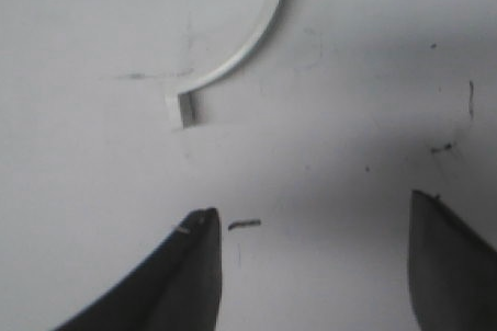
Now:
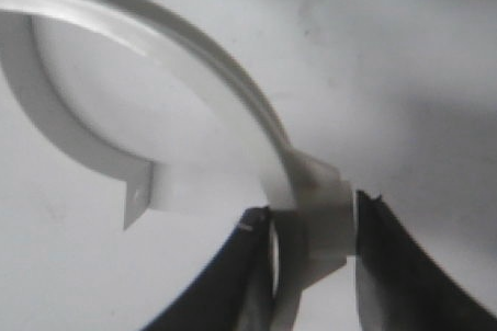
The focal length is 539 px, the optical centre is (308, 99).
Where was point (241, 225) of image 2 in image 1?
on the gripper
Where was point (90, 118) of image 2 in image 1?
out of view
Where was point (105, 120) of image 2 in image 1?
out of view
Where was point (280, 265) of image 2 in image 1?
on the gripper
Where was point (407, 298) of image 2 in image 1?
on the gripper
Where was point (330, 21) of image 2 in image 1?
out of view
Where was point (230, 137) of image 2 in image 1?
out of view
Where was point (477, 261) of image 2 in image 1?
out of view
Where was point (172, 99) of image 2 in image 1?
out of view
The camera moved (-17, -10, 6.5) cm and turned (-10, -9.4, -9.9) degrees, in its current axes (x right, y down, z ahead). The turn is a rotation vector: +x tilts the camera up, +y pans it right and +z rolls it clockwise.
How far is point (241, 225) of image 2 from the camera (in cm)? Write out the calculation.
In image 1: it moves with the camera, so can't triangulate
Estimated depth: about 10.2 cm
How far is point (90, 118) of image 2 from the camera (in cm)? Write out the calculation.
In image 1: out of view, so can't triangulate
Estimated depth: about 21.2 cm
